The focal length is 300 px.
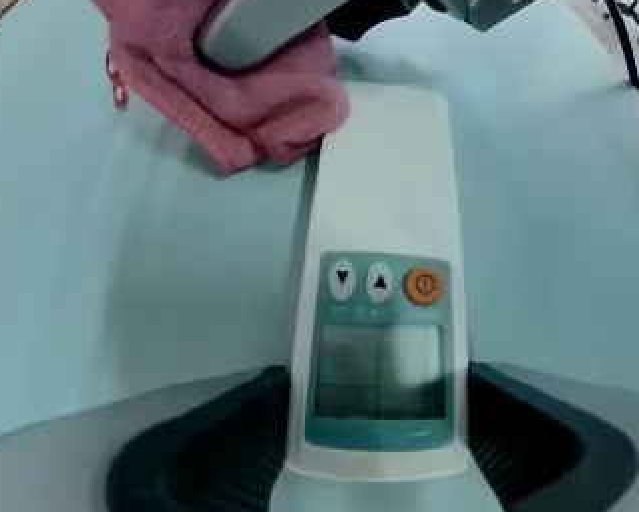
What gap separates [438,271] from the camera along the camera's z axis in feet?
0.311

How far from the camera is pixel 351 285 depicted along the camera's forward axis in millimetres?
98

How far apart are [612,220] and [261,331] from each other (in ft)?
0.584

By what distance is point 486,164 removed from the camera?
0.127 metres

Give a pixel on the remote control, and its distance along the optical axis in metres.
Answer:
[379,240], 0.100 metres

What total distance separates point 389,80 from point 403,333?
13.6 cm

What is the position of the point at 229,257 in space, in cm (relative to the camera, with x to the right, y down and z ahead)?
(-3.6, 0.1, 12.2)

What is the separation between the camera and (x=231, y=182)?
13.3cm

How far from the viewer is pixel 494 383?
70mm

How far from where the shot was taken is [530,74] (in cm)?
14.7

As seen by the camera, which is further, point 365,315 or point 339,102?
point 339,102

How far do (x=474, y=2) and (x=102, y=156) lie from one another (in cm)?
21.0

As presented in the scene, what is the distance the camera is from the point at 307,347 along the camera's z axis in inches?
3.78

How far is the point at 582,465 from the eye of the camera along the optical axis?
0.036 meters

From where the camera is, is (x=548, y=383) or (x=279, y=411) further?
(x=279, y=411)

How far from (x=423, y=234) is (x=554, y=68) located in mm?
188

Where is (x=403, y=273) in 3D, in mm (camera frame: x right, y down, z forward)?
(27, 6, 96)

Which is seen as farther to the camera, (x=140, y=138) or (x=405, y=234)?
(x=140, y=138)
